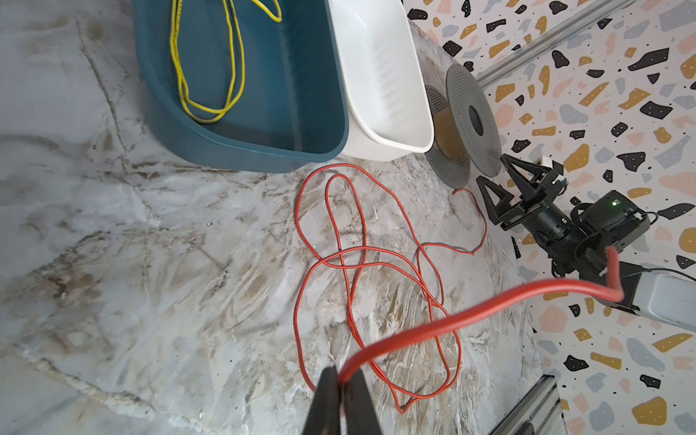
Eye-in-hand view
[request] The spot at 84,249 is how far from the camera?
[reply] 17.7 cm.
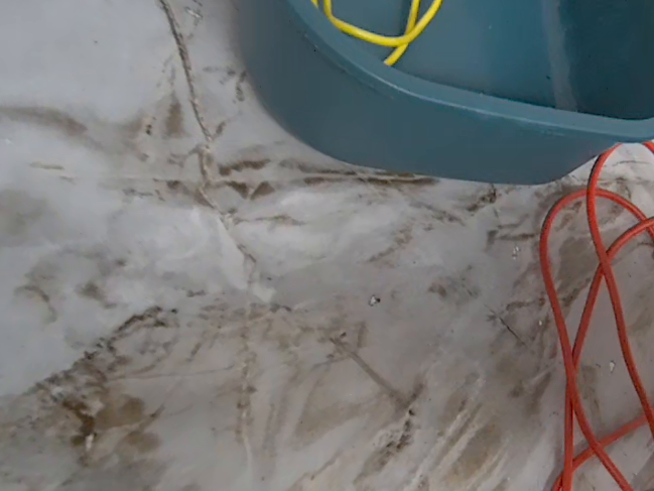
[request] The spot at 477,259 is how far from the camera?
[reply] 25.2 cm.
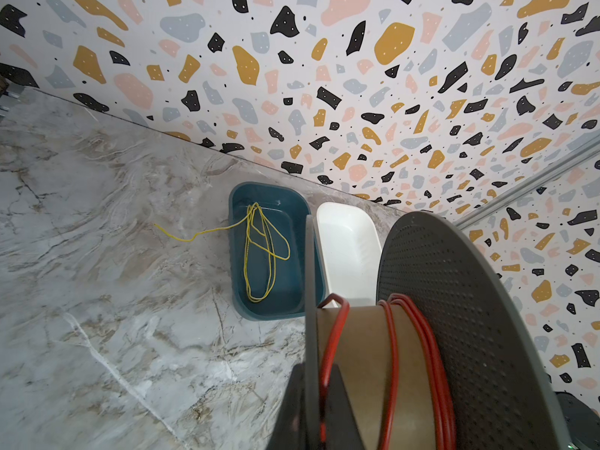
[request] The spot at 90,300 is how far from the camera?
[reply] 36.3 cm.
